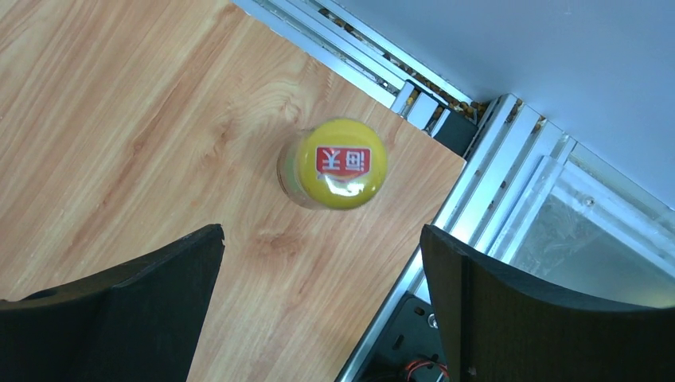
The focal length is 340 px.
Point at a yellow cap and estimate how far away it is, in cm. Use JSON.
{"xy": [341, 159], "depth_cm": 11.7}
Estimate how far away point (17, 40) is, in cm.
27.0
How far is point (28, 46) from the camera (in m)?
0.271
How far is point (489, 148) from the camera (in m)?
0.335
